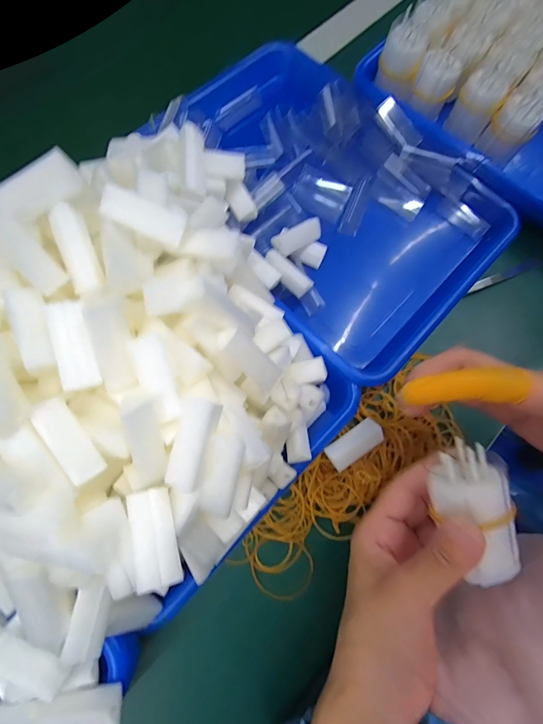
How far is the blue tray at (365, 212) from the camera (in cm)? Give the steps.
Endpoints: (195, 90), (449, 313)
True span ≈ 33.7 cm
Apparent span = √((449 - 195)² + (313 - 90)²) = 338 px
Focal length ≈ 360 px
Depth = focal length × true span / apparent span = 360 × 33.7 / 338 = 35.9 cm
